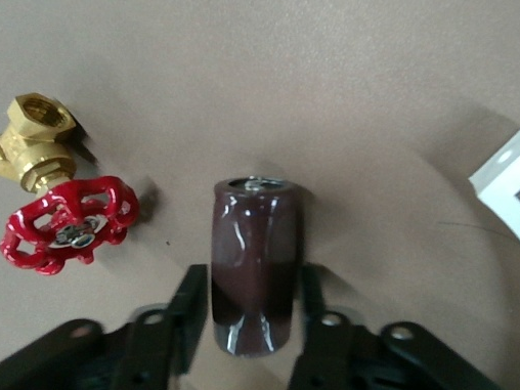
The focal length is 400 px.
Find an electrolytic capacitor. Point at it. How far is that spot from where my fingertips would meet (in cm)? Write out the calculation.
Where the fingertips would meet: pixel (251, 301), depth ≈ 16.4 cm
Electrolytic capacitor: pixel (256, 261), depth ≈ 13.7 cm
Ahead = object depth - fingertip depth = 13.7 - 16.4 = -2.7 cm
Right of the fingertips ≈ 0.3 cm
Down from the fingertips ≈ -2.4 cm
Straight-line distance = √(ahead² + right² + down²) = √((-2.7)² + 0.3² + (-2.4)²) = 3.6 cm
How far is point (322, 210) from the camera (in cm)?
15.7
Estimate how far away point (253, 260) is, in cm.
13.6
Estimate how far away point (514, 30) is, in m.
0.131
